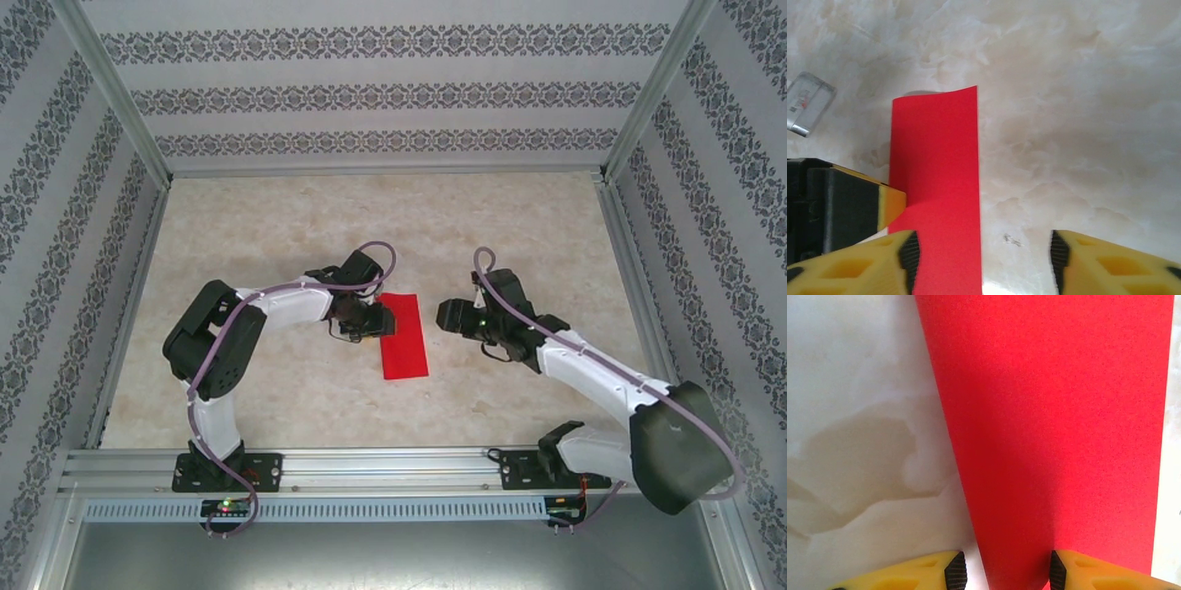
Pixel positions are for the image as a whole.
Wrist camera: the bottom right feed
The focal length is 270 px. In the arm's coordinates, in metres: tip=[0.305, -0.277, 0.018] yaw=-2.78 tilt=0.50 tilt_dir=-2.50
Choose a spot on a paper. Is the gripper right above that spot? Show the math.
Paper: pixel (1063, 433)
Where the gripper would land: (1003, 559)
Gap right in the image ≈ 0.022 m
Gap up in the image ≈ 0.042 m
Image right, in the arm's axes = (cos(yaw), sin(yaw)) = (cos(-2.78), sin(-2.78)) = (-0.935, -0.354)
Image up, in the arm's axes = (-sin(yaw), cos(yaw)) = (0.354, -0.935)
Move = gap right × image right + gap up × image up = 0.022 × (-0.935, -0.354) + 0.042 × (0.354, -0.935) = (-0.006, -0.047) m
New position = tip + move = (0.305, -0.277) + (-0.006, -0.047) = (0.299, -0.324) m
Distance to move = √((-0.006)² + (-0.047)²) = 0.047 m
Lined up (within 0.02 m)? 0.047 ≥ 0.02, so no
